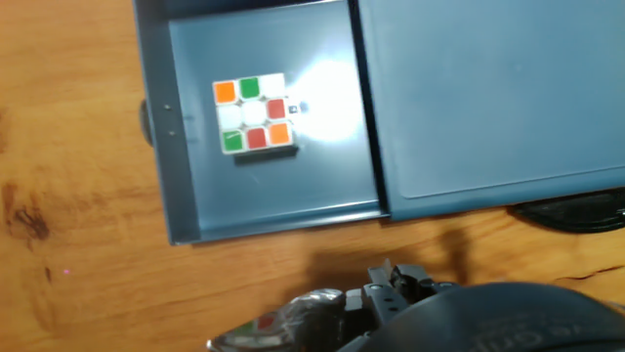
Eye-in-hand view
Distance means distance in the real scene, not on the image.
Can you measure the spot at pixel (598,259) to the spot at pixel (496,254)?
9.4 cm.
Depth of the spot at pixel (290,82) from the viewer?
39.5 cm.
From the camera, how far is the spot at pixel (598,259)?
40.5 cm.
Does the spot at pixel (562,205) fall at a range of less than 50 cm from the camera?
Yes.
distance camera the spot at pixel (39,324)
39.2 cm.
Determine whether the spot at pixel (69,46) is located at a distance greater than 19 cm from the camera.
Yes.
